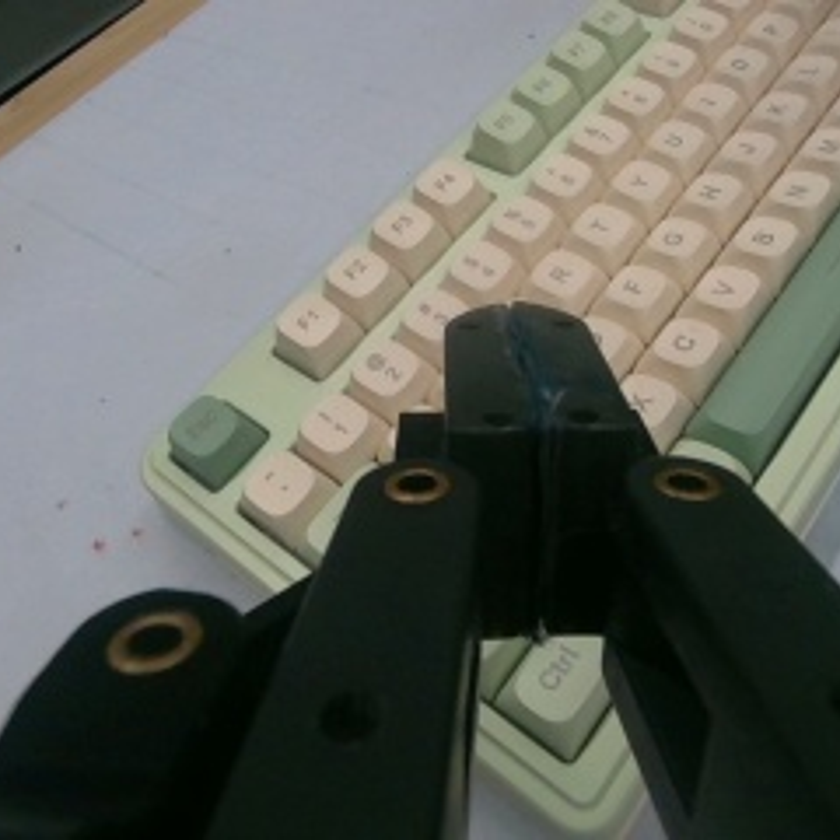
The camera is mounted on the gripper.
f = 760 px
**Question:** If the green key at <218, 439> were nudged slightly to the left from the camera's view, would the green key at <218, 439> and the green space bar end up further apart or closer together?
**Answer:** Further apart

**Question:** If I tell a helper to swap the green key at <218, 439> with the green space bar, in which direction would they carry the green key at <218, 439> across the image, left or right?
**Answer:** Right

